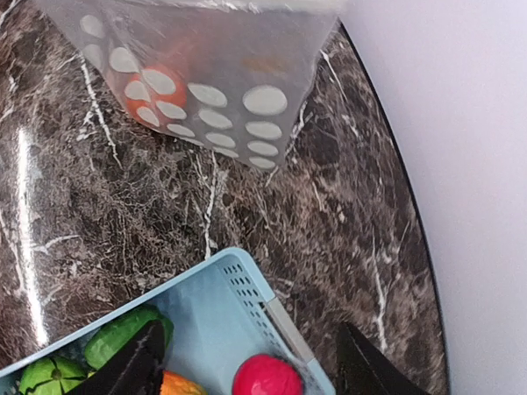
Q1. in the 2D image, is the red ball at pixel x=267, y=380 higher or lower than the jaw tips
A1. lower

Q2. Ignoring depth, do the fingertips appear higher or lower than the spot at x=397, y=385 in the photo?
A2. higher

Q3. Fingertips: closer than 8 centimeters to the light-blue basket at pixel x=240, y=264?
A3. no

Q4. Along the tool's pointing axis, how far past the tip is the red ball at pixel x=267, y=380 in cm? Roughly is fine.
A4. 9 centimeters

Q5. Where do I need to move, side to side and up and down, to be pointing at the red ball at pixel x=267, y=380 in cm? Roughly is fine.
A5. right 2 centimeters / down 20 centimeters

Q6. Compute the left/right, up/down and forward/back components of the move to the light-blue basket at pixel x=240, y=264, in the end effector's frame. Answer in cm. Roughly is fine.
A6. left 1 centimeter / down 10 centimeters / forward 16 centimeters

